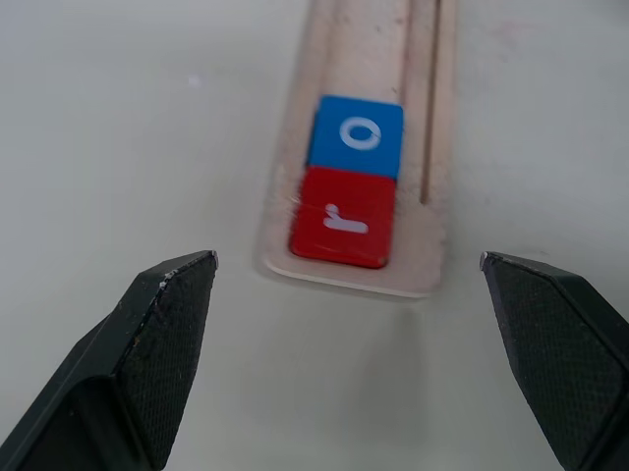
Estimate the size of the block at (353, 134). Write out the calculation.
True span ~ 3.2 cm
Endpoints: (313, 128), (401, 142)
Apparent span = sqrt((401 - 313)**2 + (142 - 128)**2) = 89 px
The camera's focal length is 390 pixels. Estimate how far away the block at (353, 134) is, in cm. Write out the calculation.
Depth = focal length * true span / apparent span = 390 * 3.2 / 89 = 14.0 cm
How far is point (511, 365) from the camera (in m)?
0.088
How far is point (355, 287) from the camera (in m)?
0.119
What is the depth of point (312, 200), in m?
0.127
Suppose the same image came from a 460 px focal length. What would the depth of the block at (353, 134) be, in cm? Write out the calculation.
Depth = focal length * true span / apparent span = 460 * 3.2 / 89 = 16.5 cm
